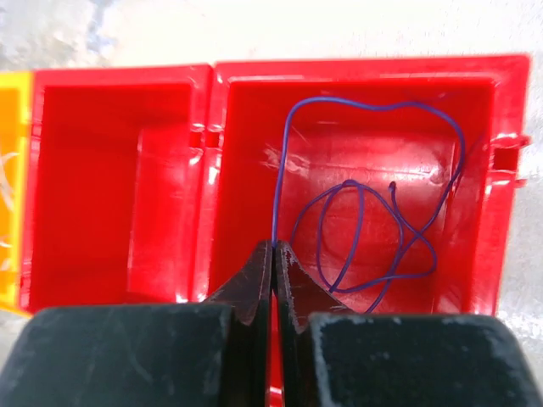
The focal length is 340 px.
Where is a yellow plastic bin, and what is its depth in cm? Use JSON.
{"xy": [15, 85], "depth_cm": 19.6}
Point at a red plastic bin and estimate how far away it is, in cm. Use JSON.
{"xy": [115, 161], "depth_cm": 23.9}
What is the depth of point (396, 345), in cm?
3.1
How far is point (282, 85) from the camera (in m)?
0.145
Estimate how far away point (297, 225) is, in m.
0.214
